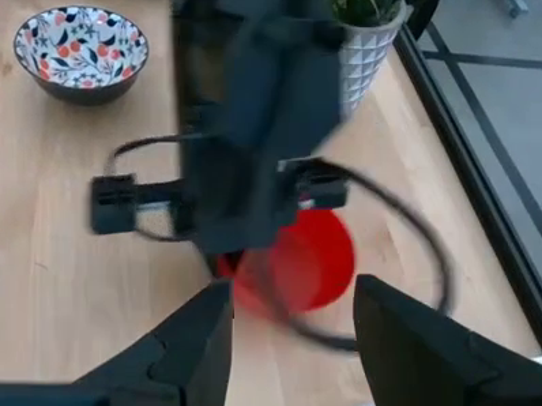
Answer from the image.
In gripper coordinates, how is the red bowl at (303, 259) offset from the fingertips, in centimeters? right by 3.5 cm; down by 10.6 cm; forward by 23.7 cm
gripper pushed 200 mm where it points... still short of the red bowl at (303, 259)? yes
